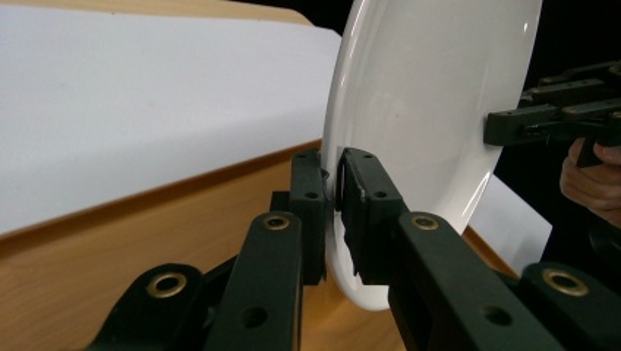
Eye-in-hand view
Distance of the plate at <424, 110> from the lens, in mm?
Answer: 178 millimetres
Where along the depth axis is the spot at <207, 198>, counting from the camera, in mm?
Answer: 234 millimetres
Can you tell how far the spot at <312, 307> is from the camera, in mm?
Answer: 216 millimetres
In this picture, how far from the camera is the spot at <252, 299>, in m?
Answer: 0.053 metres
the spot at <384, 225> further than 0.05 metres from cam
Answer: Yep
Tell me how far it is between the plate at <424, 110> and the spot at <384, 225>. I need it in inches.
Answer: 4.7 inches
